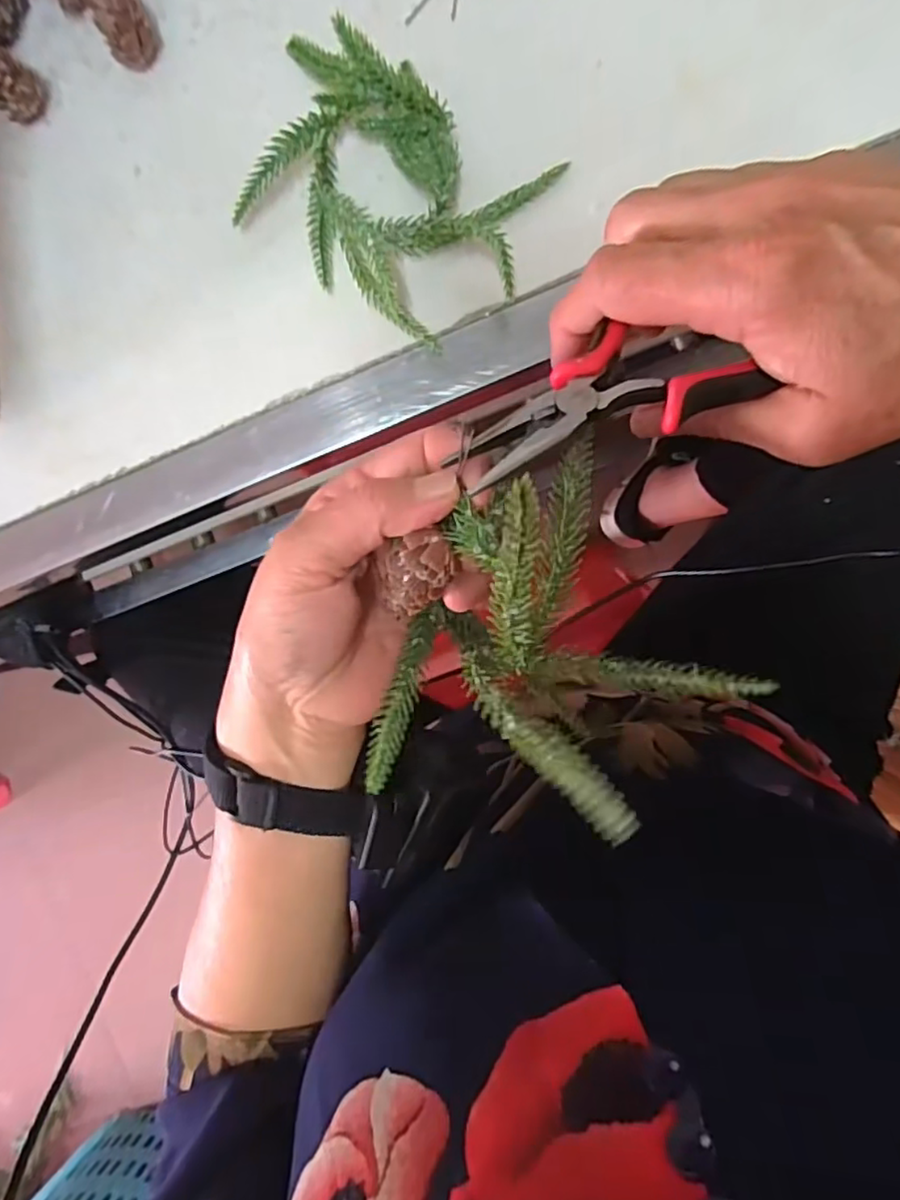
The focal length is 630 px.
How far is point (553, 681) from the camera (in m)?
0.184
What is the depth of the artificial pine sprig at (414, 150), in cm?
26.8
